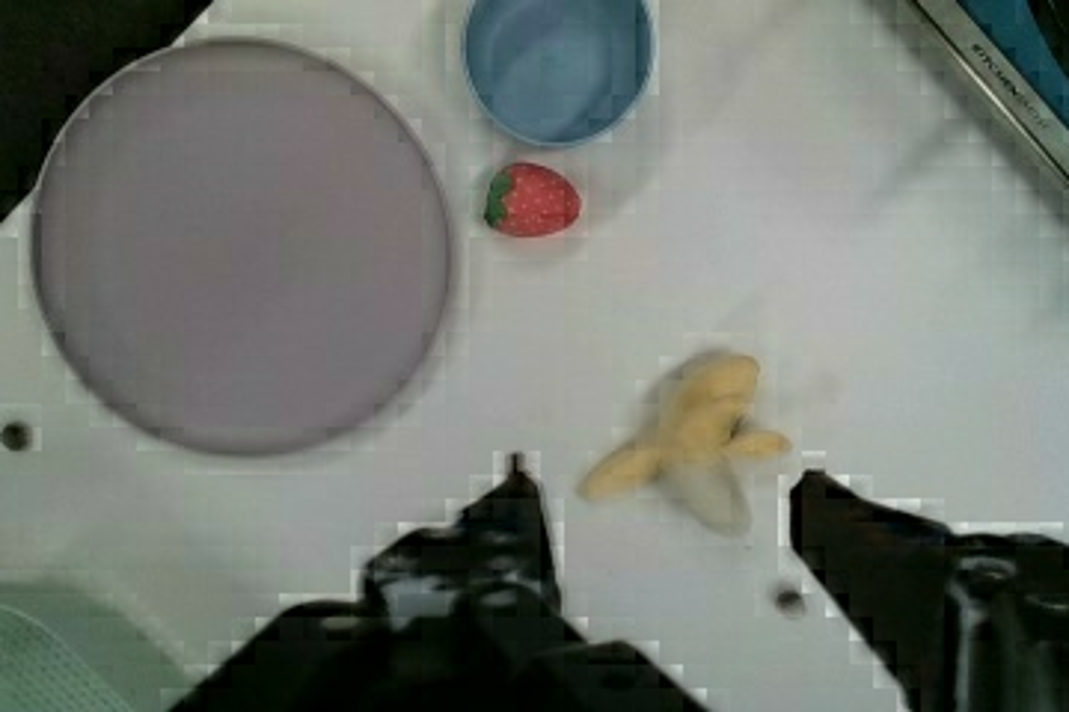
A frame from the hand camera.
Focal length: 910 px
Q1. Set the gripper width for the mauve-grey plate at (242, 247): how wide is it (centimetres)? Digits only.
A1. 25.0

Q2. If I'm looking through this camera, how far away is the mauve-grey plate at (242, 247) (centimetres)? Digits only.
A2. 56.9

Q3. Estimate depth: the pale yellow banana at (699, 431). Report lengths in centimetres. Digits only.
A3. 57.6

